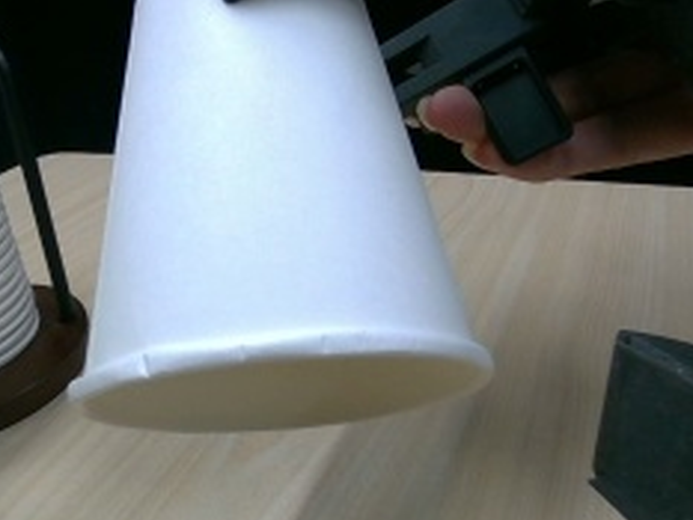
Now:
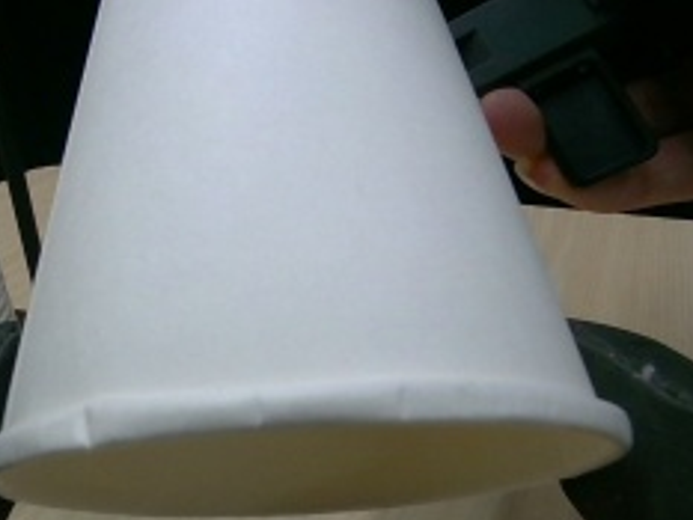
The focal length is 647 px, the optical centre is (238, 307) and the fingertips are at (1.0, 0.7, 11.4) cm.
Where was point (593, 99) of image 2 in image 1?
[523, 91]
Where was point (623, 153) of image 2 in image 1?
[546, 135]
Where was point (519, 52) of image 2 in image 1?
[464, 53]
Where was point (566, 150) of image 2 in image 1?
[502, 134]
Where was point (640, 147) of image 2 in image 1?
[560, 129]
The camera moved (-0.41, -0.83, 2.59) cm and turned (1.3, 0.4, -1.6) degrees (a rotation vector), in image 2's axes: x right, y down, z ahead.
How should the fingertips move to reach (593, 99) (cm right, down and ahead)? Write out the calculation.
Match in image 1: (523, 91)
Lens distortion: small
Corrected for the turn = (523, 91) rotated by (-1.3, -0.4, 1.6) degrees = (521, 116)
Shift in x = 521 − 593 = -72 px
Pixels from centre = 521 − 238 = 283 px
Depth = (focal length × move right − pixels from centre × move ahead) ÷ shift = (647 × (-0.41) − 283 × 2.59) ÷ (-72) = (-265.27 − 732.97) ÷ (-72) = -998.24 ÷ (-72) = 13.9 cm
Right of the camera = (x − centre x) × depth ÷ focal length = (593 − 238) × 13.9 ÷ 647 = 7.6 cm
Down from the camera = (y − centre y) × depth ÷ focal length = (99 − 307) × 13.9 ÷ 647 = -4.5 cm
From the fingertips = (right, down, depth) − fingertips = (7.6, -4.5, 13.9) − (1.0, 0.7, 11.4) = (6.6, -5.2, 2.5) cm
Between the fingers? no
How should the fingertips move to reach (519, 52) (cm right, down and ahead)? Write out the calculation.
Match in image 1: (464, 53)
Lens distortion: small
Corrected for the turn = (464, 53) rotated by (-1.3, -0.4, 1.6) degrees = (464, 77)
Shift in x = 464 − 519 = -55 px
Pixels from centre = 464 − 238 = 226 px
Depth = (focal length × move right − pixels from centre × move ahead) ÷ shift = (647 × (-0.41) − 226 × 2.59) ÷ (-55) = (-265.27 − 585.34) ÷ (-55) = -850.61 ÷ (-55) = 15.5 cm
Right of the camera = (x − centre x) × depth ÷ focal length = (519 − 238) × 15.5 ÷ 647 = 6.7 cm
Down from the camera = (y − centre y) × depth ÷ focal length = (52 − 307) × 15.5 ÷ 647 = -6.1 cm
From the fingertips = (right, down, depth) − fingertips = (6.7, -6.1, 15.5) − (1.0, 0.7, 11.4) = (5.7, -6.8, 4.1) cm
Between the fingers? no
